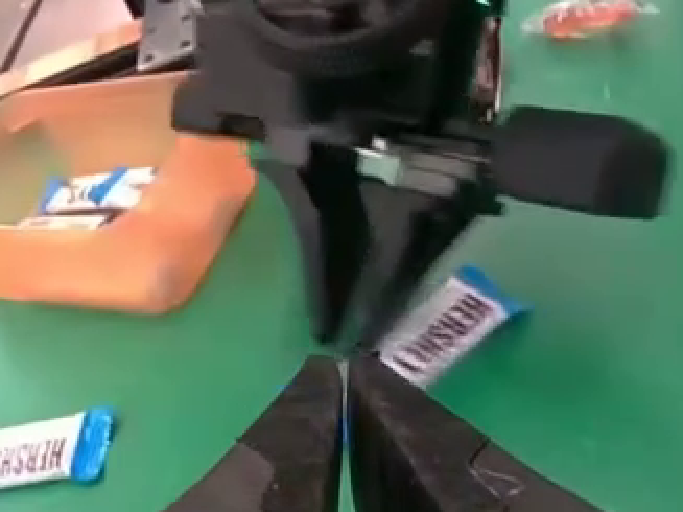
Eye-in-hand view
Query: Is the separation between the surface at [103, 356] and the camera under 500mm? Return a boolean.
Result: True
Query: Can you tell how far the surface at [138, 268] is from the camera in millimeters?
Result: Roughly 308mm
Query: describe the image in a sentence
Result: A black robot gripper is over a green surface with Hershey's bars in white and blue wrappers, an orange bin on the left and a clear-wrapped item at the top right.
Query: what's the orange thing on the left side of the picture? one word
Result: Bin
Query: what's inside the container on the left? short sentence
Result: Small bars in white and blue wrappers are inside the container.
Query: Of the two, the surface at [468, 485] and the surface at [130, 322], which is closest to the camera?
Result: The surface at [468, 485]
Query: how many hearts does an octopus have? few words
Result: Three hearts
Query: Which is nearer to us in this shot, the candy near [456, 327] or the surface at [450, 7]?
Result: The surface at [450, 7]
